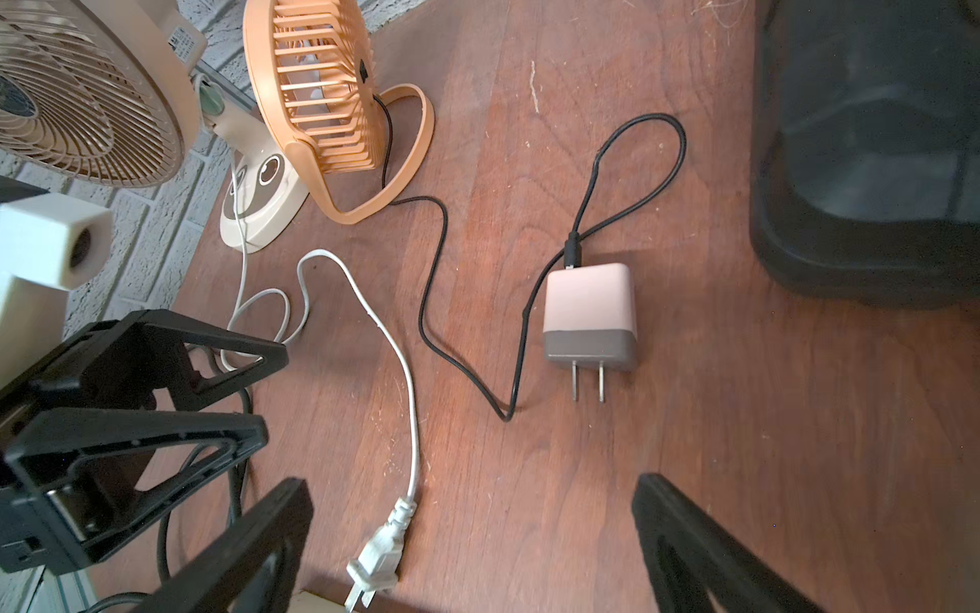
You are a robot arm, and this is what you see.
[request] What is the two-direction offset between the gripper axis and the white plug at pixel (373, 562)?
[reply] left: 57 millimeters, then down: 120 millimeters
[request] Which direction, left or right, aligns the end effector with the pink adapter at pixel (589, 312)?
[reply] right
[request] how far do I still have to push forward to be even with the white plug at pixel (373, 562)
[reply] 48 millimeters
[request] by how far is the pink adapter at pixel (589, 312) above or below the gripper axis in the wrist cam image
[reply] up: 13 millimeters
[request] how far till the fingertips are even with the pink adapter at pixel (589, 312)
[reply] 78 millimeters
